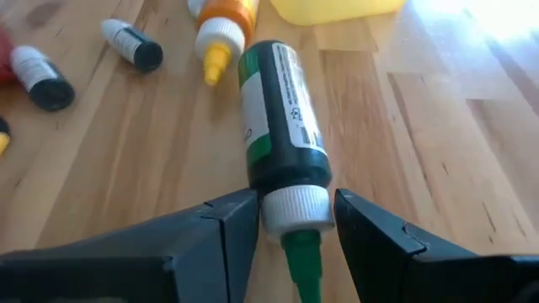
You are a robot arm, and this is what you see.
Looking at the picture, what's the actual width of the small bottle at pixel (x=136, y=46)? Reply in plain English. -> Width-wise, the small bottle at pixel (x=136, y=46) comes in at 0.018 m.
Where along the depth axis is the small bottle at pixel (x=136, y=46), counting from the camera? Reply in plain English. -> The camera is separated from the small bottle at pixel (x=136, y=46) by 0.158 m.
